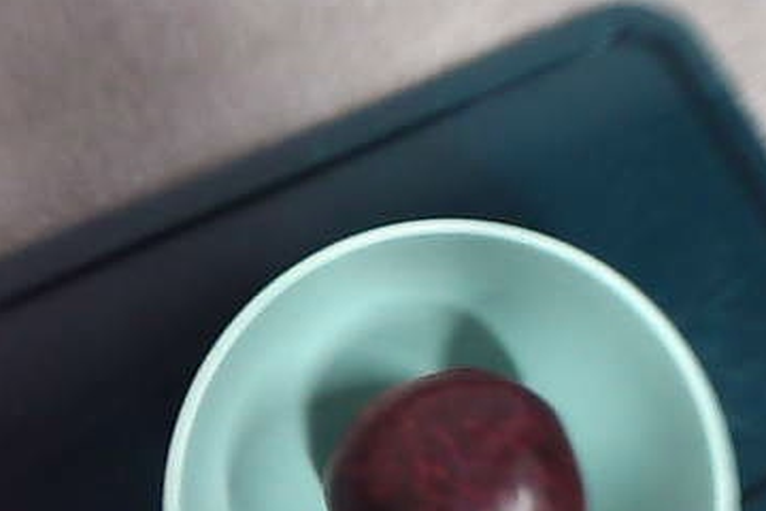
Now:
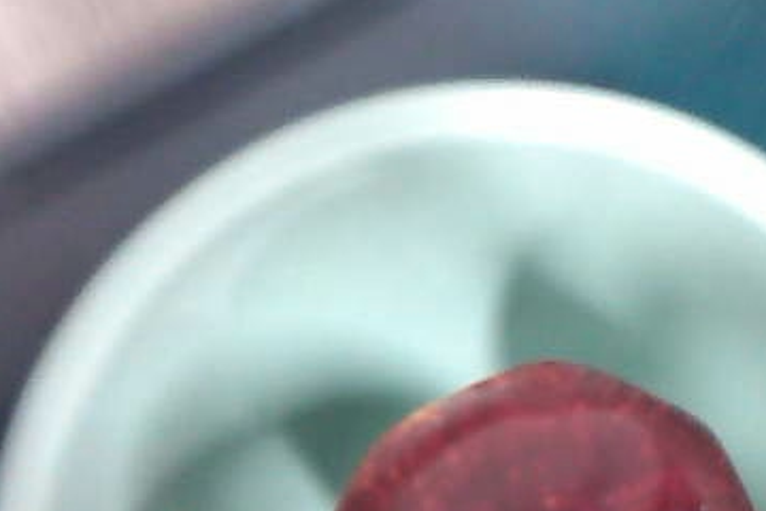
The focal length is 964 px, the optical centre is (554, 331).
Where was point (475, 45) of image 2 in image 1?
[431, 182]
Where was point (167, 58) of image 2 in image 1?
[225, 179]
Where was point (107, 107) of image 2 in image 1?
[183, 209]
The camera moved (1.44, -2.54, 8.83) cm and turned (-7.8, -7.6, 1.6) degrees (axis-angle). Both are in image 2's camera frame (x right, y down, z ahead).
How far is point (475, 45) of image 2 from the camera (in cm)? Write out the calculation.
Same point in image 1: (431, 182)
Lens distortion: small
Without the rotation = (431, 182) rotated by (7.8, 7.6, -1.6) degrees = (552, 47)
Shift in x = 552 − 475 = 77 px
Pixels from centre = 552 − 554 = -2 px
Depth = (focal length × move right − pixels from centre × move ahead) / shift = (964 × 1.44 − (-2) × 8.83) / 77 = (1388.16 − (-17.66)) / 77 = 1405.82 / 77 = 18.3 cm
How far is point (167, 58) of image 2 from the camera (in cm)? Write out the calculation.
Same point in image 1: (225, 179)
Lens distortion: small
Without the rotation = (225, 179) rotated by (7.8, 7.6, -1.6) degrees = (349, 56)
Shift in x = 349 − 167 = 182 px
Pixels from centre = 349 − 554 = -205 px
Depth = (focal length × move right − pixels from centre × move ahead) / shift = (964 × 1.44 − (-205) × 8.83) / 182 = (1388.16 − (-1810.15)) / 182 = 3198.31 / 182 = 17.6 cm
